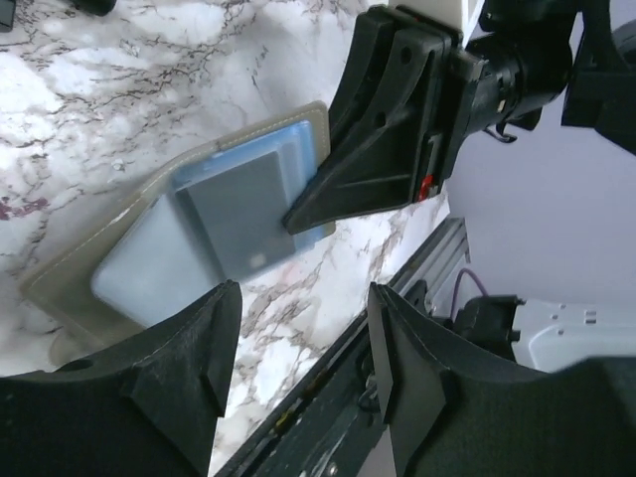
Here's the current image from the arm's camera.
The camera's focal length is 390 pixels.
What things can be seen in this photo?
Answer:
A beige-edged item with blue and grey layers, a marbled surface, black robot grippers and some robot parts.
Find the distance between the spot at pixel [295, 345] and the point near [75, 273]. (in cm)
Answer:
Looks like 21.4cm.
distance from camera to the spot at pixel [30, 368]? (in cm)
Answer:
Its depth is about 18.3cm.
How much distance separates the camera from the point near [75, 273]? (in cm)
Answer:
Close to 15.5cm.
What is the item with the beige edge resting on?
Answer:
The marbled surface
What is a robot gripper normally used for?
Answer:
Grasping and holding objects
Give me the range from the camera to the spot at pixel [542, 317]. (in cm)
Answer:
It's about 38.5cm away.
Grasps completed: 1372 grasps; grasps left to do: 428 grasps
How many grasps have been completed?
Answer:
1372 grasps
